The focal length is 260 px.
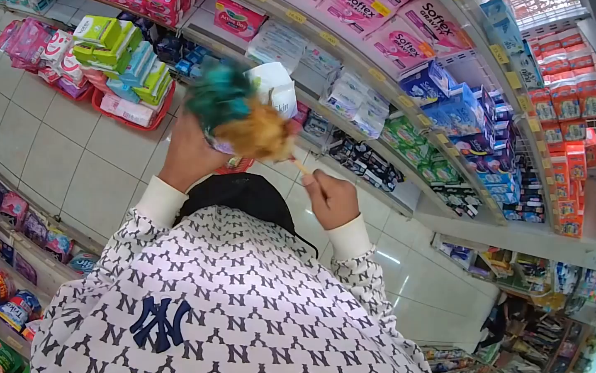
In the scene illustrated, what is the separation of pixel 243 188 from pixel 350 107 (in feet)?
1.864

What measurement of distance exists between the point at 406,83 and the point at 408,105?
0.076m

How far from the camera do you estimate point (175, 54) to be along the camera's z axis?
91.1cm

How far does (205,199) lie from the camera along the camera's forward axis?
0.463 m

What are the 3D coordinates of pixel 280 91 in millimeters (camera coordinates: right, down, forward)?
(-22, -130, 334)

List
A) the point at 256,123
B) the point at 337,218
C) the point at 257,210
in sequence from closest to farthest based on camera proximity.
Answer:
1. the point at 256,123
2. the point at 337,218
3. the point at 257,210

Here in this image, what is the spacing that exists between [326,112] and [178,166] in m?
0.734

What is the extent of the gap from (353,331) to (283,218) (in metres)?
0.299

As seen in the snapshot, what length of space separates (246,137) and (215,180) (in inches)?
8.28

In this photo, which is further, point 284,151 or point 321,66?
point 321,66

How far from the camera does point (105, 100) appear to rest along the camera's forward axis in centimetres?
81.4

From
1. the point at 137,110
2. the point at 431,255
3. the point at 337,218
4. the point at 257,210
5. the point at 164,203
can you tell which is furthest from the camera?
the point at 431,255

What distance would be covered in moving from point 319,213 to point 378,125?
0.680 metres

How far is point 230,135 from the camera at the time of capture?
0.293m

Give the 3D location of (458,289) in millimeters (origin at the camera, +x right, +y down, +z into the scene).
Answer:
(1630, 997, 2011)

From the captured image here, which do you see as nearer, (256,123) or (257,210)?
(256,123)

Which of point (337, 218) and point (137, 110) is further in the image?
point (137, 110)

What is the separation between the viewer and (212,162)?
12.99 inches

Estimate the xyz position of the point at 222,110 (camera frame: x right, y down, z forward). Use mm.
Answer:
(-81, -84, 263)

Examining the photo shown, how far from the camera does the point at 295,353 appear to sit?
0.183 m

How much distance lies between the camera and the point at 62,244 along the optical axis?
74.9 cm

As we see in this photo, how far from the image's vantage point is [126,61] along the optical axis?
61.3 centimetres

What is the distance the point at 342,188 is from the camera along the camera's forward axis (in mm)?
385
